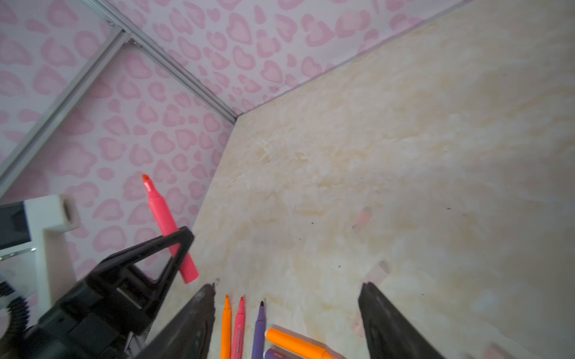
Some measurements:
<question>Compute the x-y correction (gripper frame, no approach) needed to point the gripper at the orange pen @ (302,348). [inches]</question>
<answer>right by 0.9, down by 8.2</answer>
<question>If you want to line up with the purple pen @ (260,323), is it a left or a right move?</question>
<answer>left</answer>
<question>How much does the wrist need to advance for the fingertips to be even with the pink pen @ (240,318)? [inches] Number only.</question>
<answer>5.8</answer>
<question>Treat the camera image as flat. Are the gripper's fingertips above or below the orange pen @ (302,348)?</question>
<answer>above</answer>
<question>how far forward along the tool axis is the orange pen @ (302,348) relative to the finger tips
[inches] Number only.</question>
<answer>3.1</answer>
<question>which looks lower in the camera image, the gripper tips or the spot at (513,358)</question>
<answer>the spot at (513,358)</answer>
